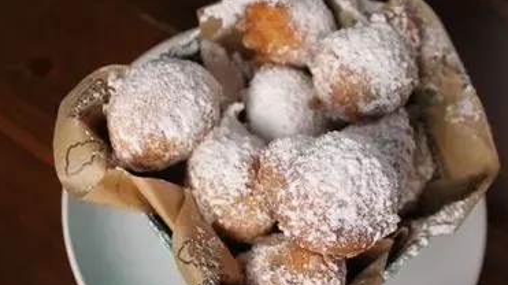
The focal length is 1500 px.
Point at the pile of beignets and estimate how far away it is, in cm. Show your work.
Position in the image: (286, 141)
Opposite edges: (166, 56), (393, 229)
Apparent size = sqrt((393 - 166)^2 + (229 - 56)^2) = 285 px
Physical size: about 10.0 cm
Depth = focal length * physical size / apparent size = 1500 * 10.0 / 285 = 52.6 cm
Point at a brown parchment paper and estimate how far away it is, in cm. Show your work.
Position in the image: (210, 251)
Opposite edges: (70, 193), (489, 136)
Apparent size = sqrt((489 - 70)^2 + (193 - 136)^2) = 423 px
Physical size: about 15.1 cm
Depth = focal length * physical size / apparent size = 1500 * 15.1 / 423 = 53.5 cm
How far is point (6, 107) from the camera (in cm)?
60.6
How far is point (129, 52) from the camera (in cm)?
61.6
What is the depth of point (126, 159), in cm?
52.5
